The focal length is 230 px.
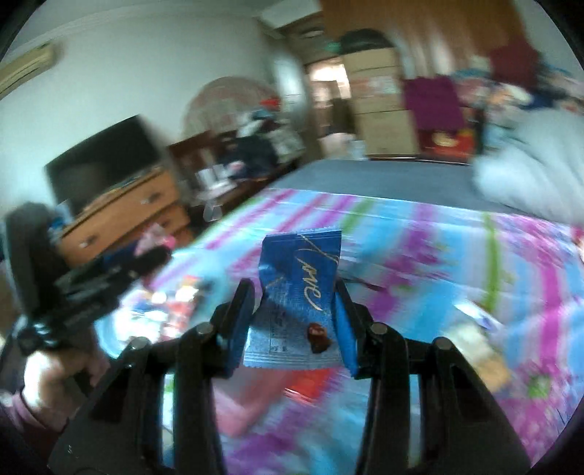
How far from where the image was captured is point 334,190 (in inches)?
37.16

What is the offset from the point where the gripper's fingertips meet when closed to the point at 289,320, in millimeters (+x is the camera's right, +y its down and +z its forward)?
(-1, 8, -23)

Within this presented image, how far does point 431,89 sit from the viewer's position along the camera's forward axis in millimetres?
1059

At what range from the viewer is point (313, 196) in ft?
3.079

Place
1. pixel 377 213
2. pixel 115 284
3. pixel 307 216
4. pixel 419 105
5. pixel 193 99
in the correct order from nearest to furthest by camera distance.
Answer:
1. pixel 115 284
2. pixel 377 213
3. pixel 307 216
4. pixel 419 105
5. pixel 193 99

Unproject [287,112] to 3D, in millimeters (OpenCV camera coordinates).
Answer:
(-4, -1234, 2096)

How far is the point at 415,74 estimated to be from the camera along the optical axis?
1.289m

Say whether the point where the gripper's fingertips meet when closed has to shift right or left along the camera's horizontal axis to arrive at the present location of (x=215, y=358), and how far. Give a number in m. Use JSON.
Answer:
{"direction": "left", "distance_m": 0.027}

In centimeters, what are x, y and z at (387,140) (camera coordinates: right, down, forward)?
(70.5, -64.8, 138.5)

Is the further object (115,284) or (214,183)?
(214,183)

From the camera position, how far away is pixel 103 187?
1024 millimetres

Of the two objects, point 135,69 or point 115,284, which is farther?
point 135,69

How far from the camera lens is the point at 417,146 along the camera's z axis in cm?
126.5

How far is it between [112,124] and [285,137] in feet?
5.161

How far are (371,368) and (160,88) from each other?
82.24 inches

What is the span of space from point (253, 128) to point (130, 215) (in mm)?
1374

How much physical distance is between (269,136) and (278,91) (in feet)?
1.786

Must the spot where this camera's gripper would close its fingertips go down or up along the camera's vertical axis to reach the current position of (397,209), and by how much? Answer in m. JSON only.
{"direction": "up", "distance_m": 0.114}

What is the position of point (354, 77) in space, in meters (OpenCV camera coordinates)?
(0.493, -1.145, 1.327)

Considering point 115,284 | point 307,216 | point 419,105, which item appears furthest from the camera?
point 419,105

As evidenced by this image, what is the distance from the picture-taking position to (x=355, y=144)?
1875mm

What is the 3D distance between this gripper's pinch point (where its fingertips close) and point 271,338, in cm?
3.3

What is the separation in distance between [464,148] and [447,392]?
64.40 inches

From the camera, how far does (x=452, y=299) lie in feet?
1.177

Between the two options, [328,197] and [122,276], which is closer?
[122,276]

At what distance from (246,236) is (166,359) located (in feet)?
2.361

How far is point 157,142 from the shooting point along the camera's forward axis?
1450 mm
